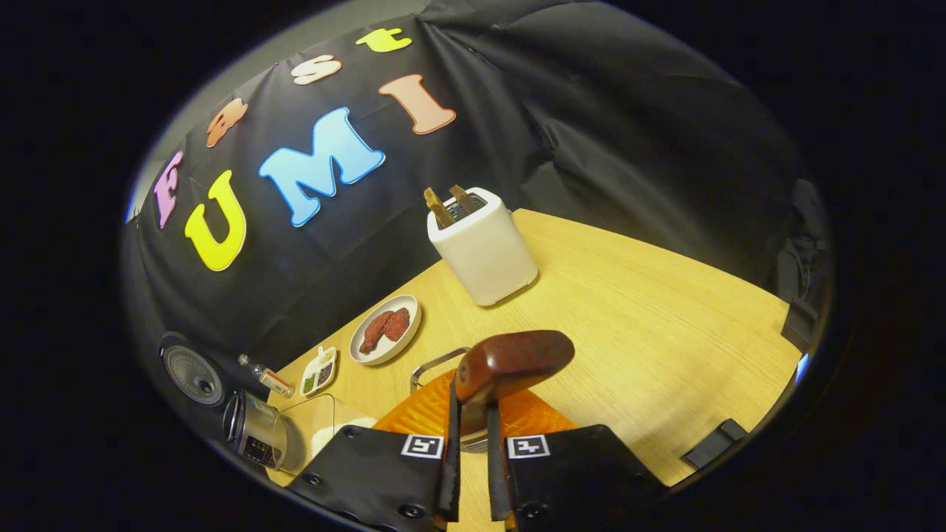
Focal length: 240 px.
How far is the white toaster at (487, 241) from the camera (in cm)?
34.2
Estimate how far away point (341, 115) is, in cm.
52.9
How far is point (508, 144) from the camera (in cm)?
71.5
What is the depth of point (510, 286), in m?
0.36
